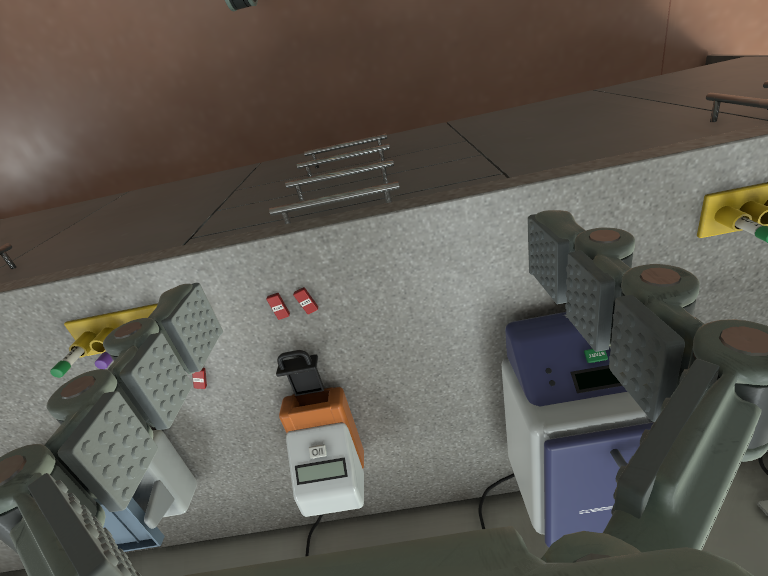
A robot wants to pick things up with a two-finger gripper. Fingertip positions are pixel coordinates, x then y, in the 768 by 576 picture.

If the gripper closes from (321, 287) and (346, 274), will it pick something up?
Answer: No

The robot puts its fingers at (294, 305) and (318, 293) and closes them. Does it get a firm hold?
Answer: Yes

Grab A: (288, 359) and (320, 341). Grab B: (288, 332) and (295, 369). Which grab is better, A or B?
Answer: B

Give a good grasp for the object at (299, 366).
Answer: [[267, 344], [326, 346]]

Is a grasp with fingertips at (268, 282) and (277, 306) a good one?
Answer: No

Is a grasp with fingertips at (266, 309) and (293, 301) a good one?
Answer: Yes

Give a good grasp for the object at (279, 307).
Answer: [[265, 308], [291, 300]]

